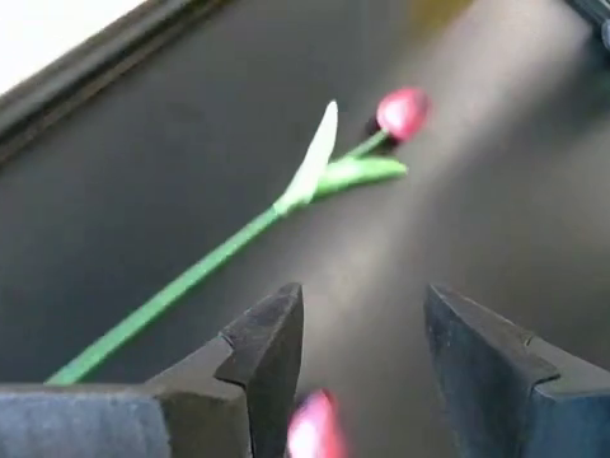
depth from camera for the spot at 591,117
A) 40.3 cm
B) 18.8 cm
A
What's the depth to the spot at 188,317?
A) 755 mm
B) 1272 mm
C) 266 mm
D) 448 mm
C
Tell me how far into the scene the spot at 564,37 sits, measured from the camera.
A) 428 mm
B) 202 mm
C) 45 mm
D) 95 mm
A
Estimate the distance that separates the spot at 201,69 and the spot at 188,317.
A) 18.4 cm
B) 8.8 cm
A
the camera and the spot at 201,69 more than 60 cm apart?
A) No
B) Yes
A
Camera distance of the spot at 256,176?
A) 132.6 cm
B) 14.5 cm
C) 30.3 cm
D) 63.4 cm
C
